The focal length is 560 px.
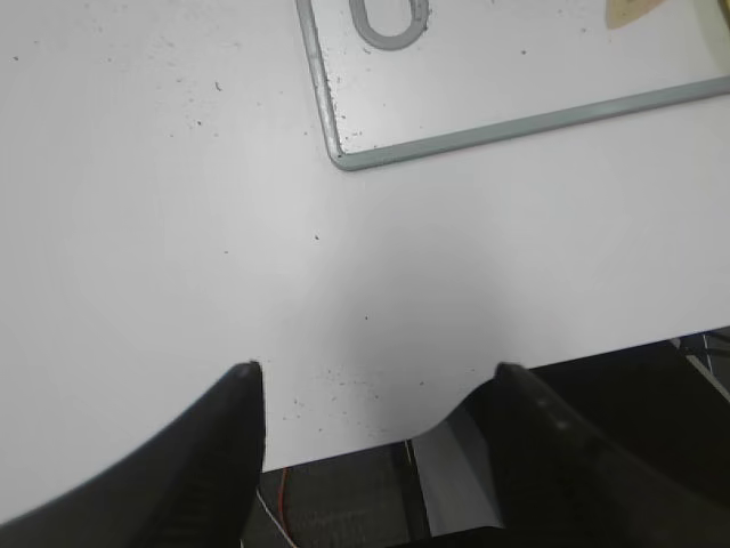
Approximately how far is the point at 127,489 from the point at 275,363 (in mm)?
240

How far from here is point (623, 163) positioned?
0.308m

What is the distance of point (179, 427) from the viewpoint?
0.090 m

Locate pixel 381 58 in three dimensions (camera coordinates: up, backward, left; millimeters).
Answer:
(104, -295, -6)

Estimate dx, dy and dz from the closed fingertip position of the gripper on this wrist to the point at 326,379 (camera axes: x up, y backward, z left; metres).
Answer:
(-0.036, -0.191, 0.026)

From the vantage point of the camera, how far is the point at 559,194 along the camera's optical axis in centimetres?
30.8

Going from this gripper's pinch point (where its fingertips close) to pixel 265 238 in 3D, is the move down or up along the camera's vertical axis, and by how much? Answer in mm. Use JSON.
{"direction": "up", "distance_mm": 43}

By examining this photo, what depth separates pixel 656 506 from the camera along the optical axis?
0.069 metres

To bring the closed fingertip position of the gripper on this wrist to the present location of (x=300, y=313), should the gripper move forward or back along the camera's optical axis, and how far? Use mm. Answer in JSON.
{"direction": "forward", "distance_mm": 189}

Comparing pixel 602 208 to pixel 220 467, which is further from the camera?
pixel 602 208

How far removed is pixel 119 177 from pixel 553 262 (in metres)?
0.240

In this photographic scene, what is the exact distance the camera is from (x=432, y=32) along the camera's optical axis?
0.964 feet

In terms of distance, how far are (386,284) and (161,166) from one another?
0.450 ft

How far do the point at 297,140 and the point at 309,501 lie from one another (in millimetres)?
953

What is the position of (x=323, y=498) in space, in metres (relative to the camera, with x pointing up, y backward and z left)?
(-0.466, -1.087, 0.089)

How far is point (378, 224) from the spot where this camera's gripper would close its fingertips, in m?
0.193

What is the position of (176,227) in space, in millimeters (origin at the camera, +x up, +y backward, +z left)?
(16, -304, 105)

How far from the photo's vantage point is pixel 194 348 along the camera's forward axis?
309 mm

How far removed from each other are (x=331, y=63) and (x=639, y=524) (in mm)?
270

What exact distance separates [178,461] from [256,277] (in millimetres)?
231

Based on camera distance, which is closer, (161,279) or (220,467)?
(220,467)

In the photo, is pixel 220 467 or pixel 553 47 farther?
pixel 553 47

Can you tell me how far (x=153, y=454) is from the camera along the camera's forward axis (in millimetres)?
82

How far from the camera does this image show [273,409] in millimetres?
311

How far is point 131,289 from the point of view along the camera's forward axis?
306mm
